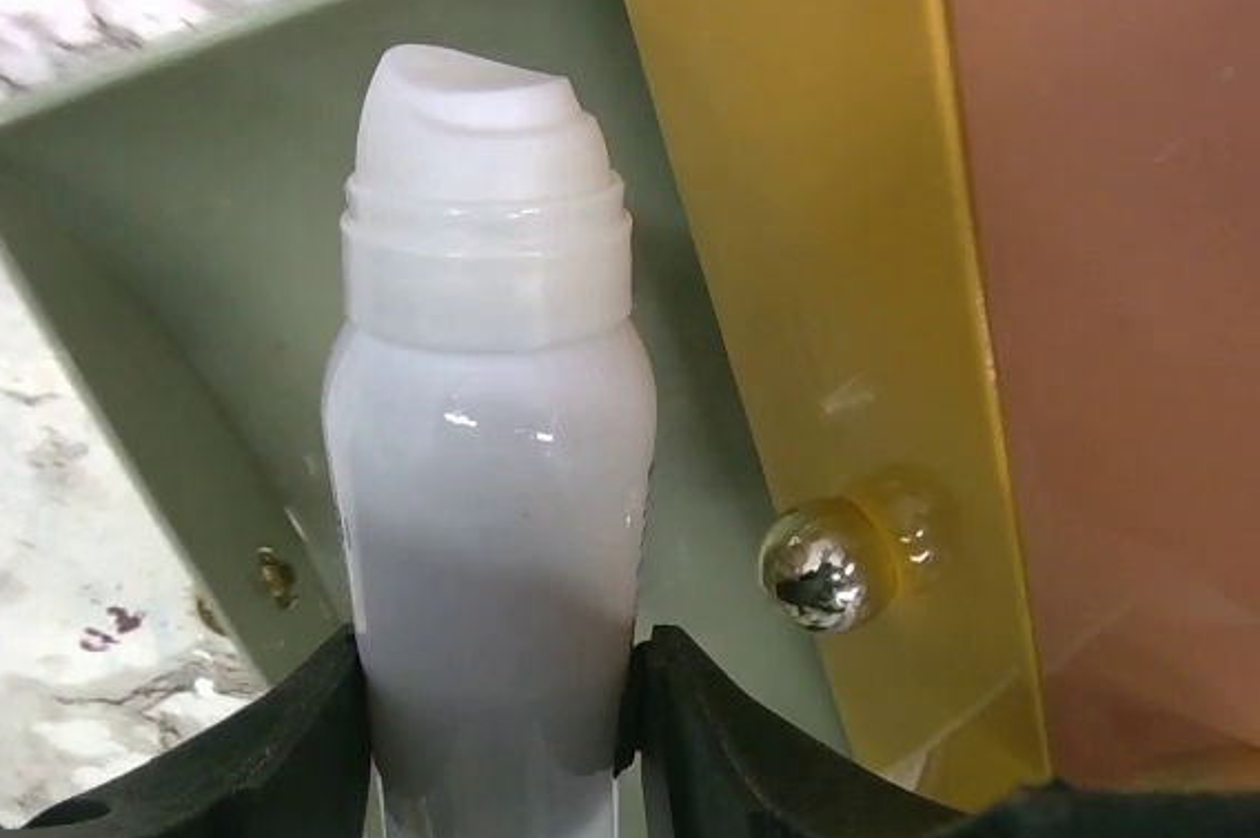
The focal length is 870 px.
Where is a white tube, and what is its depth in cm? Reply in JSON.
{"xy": [489, 389], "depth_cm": 10.3}
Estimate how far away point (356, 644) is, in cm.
13.2
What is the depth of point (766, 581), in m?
0.15
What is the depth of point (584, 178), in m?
0.10
